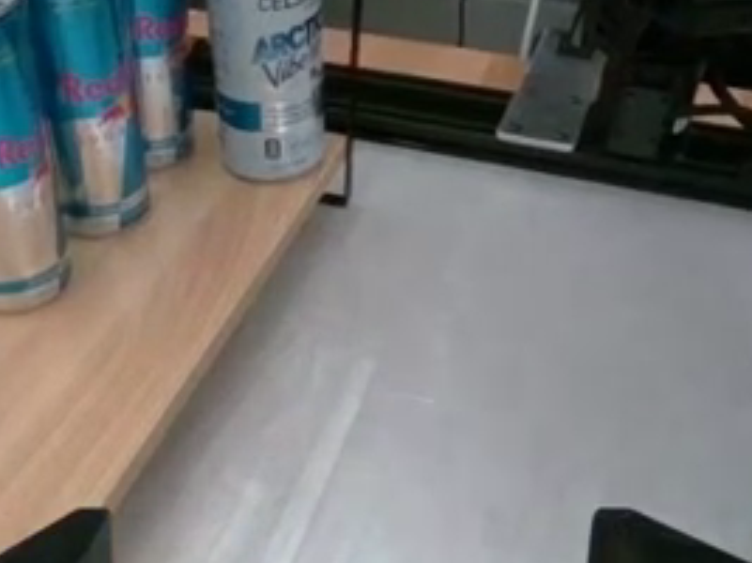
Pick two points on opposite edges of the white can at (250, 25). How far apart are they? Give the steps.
Real span ≈ 5.4 cm
Endpoints: (210, 27), (320, 24)
Span in the image = √((320 − 210)² + (27 − 24)²) = 110 px
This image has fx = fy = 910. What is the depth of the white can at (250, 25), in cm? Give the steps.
Depth = focal length × real span ÷ span in the image = 910 × 5.4 ÷ 110 = 44.7 cm
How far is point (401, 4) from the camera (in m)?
3.398
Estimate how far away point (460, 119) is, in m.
0.615
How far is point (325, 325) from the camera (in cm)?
47.4
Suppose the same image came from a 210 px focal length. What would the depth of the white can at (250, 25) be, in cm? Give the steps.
Depth = focal length × real span ÷ span in the image = 210 × 5.4 ÷ 110 = 10.3 cm
